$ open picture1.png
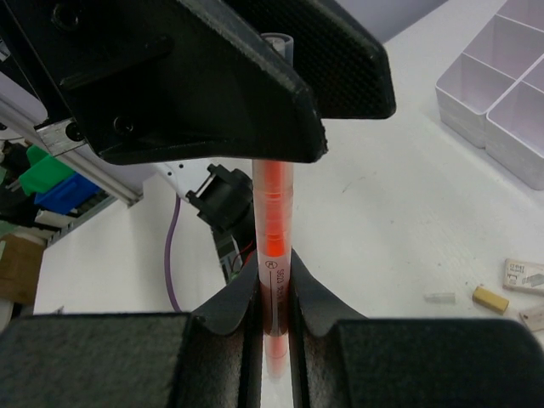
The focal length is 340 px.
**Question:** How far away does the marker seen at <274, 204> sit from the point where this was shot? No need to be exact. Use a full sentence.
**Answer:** The z-distance from the camera to the marker seen at <274, 204> is 8 cm.

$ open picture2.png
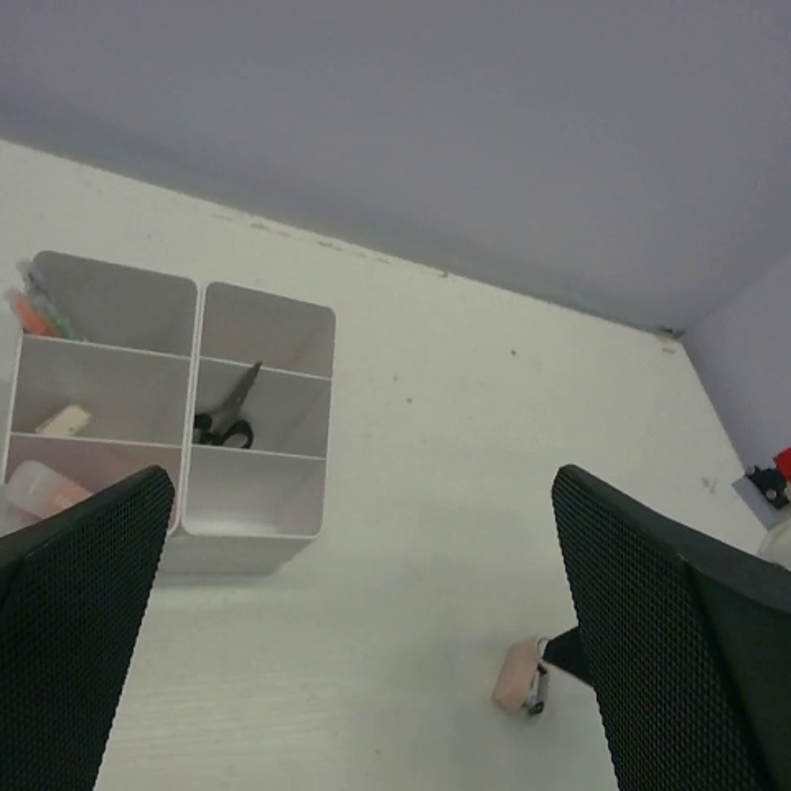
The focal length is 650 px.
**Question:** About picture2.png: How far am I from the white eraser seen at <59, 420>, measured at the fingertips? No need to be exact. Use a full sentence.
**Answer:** The straight-line distance between the gripper tips and the white eraser seen at <59, 420> is 31 cm.

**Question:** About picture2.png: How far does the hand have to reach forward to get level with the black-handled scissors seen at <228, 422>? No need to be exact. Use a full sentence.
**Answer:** In the gripper's forward direction, the gap from the tips to the black-handled scissors seen at <228, 422> measures 21 cm.

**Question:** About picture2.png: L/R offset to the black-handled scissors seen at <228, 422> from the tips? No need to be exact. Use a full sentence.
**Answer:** The horizontal offset in the image from the tool tip to the black-handled scissors seen at <228, 422> is 10 cm left.

